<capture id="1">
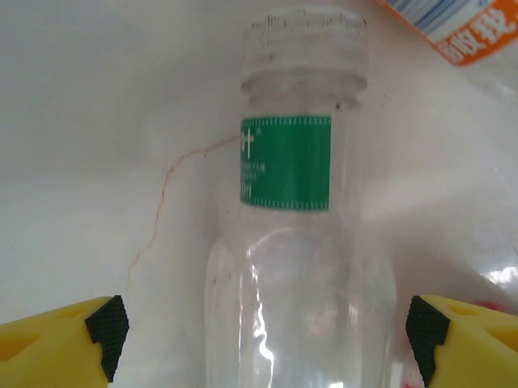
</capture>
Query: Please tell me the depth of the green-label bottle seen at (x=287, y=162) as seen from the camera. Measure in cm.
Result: 9.1 cm.
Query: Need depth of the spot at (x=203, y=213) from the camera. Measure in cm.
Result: 14.5 cm.
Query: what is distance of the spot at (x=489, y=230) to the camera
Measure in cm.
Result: 13.3 cm.
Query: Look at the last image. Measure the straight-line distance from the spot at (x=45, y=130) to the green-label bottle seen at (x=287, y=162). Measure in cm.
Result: 12.1 cm.
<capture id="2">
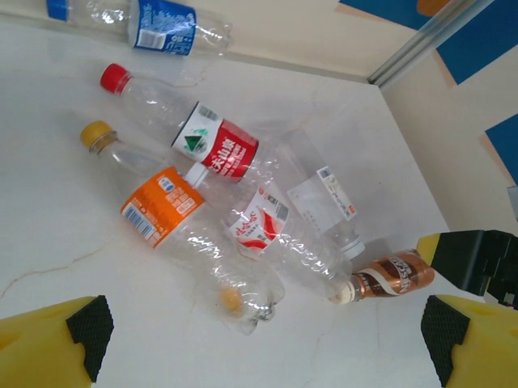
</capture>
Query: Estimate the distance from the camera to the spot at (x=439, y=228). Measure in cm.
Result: 62.5 cm.
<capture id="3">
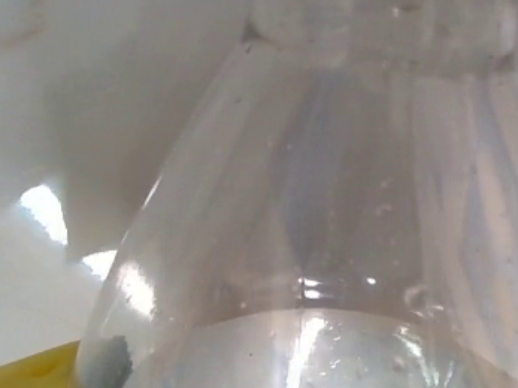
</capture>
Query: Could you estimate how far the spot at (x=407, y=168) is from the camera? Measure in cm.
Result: 9.5 cm.
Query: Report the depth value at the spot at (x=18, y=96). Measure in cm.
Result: 11.3 cm.
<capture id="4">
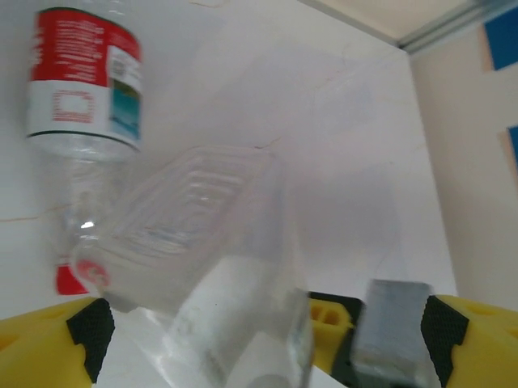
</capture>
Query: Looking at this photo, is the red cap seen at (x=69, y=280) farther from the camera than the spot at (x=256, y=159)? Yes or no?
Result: No.
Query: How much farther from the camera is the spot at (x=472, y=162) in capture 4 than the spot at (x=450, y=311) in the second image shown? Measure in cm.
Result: 54.8 cm.
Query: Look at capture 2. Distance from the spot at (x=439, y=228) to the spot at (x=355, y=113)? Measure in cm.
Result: 28.4 cm.
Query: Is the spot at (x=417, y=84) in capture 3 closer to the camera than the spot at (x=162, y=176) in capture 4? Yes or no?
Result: Yes.
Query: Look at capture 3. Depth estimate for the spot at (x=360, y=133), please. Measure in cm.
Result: 9.2 cm.
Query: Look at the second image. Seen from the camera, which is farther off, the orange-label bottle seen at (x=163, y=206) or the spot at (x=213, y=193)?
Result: The spot at (x=213, y=193).
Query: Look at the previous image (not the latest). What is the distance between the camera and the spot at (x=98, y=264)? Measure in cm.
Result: 12.7 cm.
